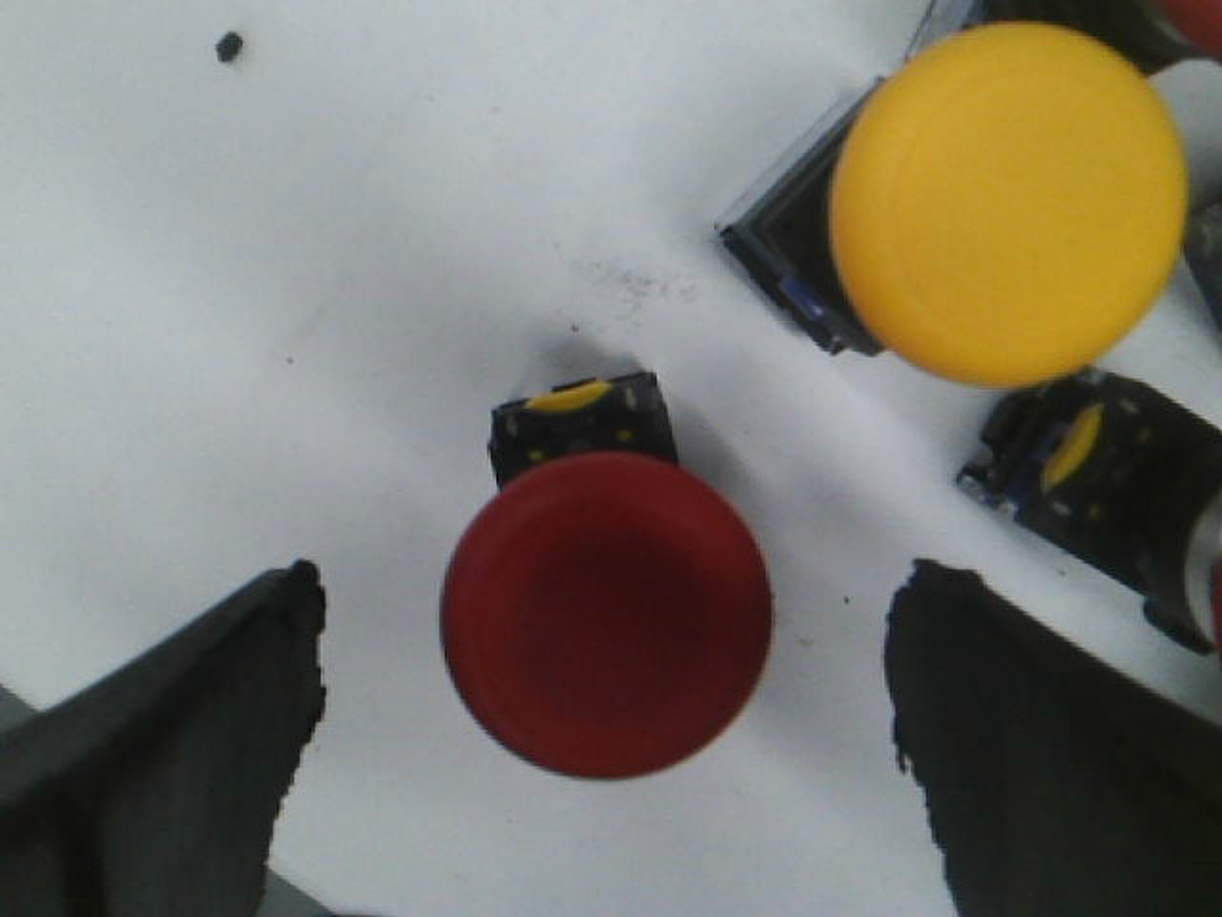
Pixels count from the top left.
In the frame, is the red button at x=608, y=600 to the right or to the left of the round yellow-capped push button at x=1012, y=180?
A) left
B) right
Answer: A)
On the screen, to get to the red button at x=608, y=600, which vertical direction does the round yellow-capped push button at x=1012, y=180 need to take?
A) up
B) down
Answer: B)
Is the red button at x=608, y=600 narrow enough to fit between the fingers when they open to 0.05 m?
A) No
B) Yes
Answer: B)
